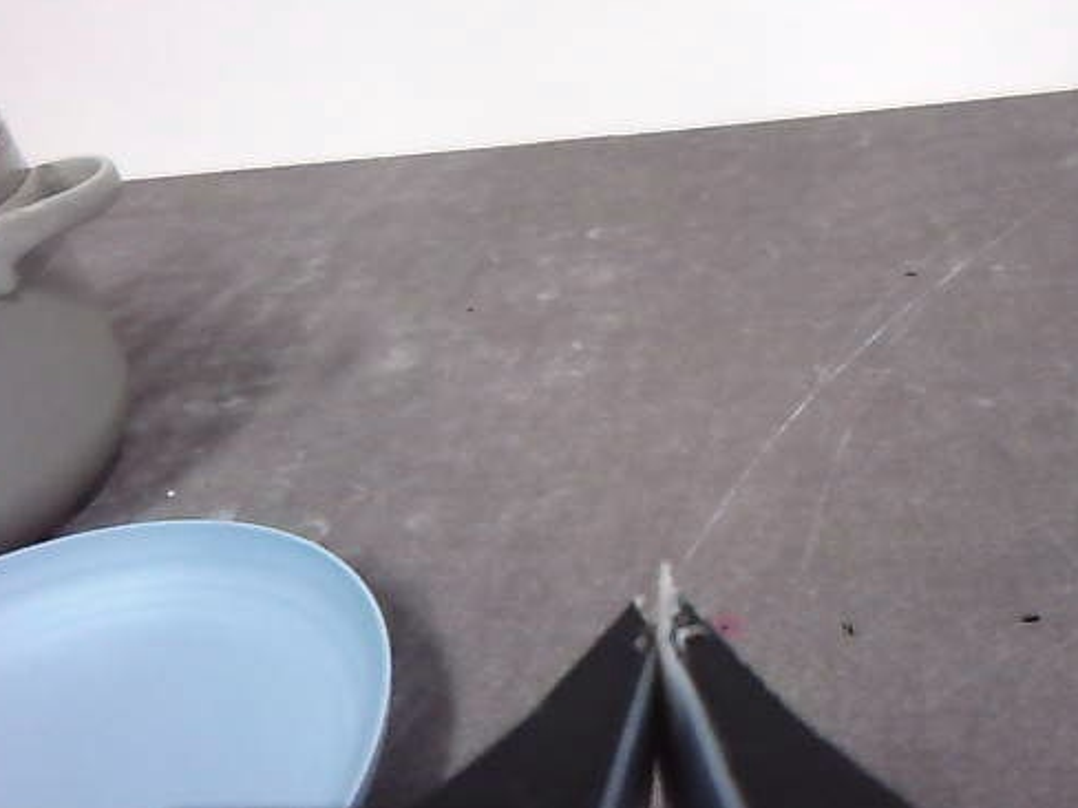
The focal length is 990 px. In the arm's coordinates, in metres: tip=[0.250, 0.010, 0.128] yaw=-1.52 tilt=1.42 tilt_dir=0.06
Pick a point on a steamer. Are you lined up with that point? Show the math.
Steamer: at (1, 378)
Where the gripper would land, going straight down: below the picture
Error right in the picture ≈ -0.225 m
Error up in the picture ≈ 0.197 m
Picture right, in the arm's axes = (cos(yaw), sin(yaw)) = (cos(-1.52), sin(-1.52)) = (0.051, -0.999)
Picture up, in the arm's axes = (-sin(yaw), cos(yaw)) = (0.999, 0.051)
Move = error right × picture right + error up × picture up = -0.225 × (0.051, -0.999) + 0.197 × (0.999, 0.051) = (0.185, 0.235) m
Target = tip + move = (0.250, 0.010) + (0.185, 0.235) = (0.435, 0.245) m
Distance to move = √(0.185² + 0.235²) = 0.299 m
Lined up (within 0.02 m)? 0.299 ≥ 0.02, so no
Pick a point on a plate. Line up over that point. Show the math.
Plate: at (144, 681)
Where the gripper would land, going straight down: below the picture
Error right in the picture ≈ -0.164 m
Error up in the picture ≈ 0.121 m
Picture right, in the arm's axes = (cos(yaw), sin(yaw)) = (cos(-1.52), sin(-1.52)) = (0.051, -0.999)
Picture up, in the arm's axes = (-sin(yaw), cos(yaw)) = (0.999, 0.051)
Move = error right × picture right + error up × picture up = -0.164 × (0.051, -0.999) + 0.121 × (0.999, 0.051) = (0.113, 0.170) m
Target = tip + move = (0.250, 0.010) + (0.113, 0.170) = (0.363, 0.180) m
Distance to move = √(0.113² + 0.170²) = 0.204 m
Lined up to begin with (within 0.02 m)? 0.204 ≥ 0.02, so no
